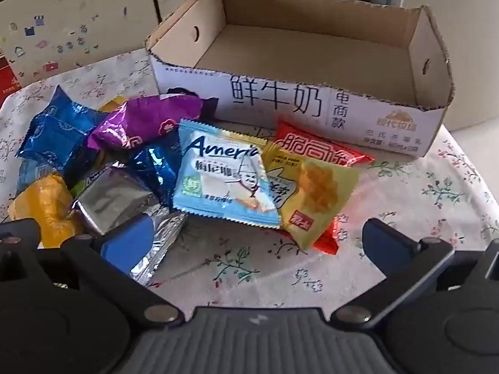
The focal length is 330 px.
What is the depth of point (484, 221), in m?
0.240
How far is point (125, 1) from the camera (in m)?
0.401
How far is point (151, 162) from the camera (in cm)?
25.5
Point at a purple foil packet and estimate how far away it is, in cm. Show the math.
Pixel: (140, 119)
Opposite edges: (134, 98), (152, 139)
Apparent size = sqrt((152 - 134)^2 + (139 - 98)^2) = 45 px
Physical size: about 3.7 cm
Depth = focal length * physical size / apparent size = 330 * 3.7 / 45 = 27.1 cm
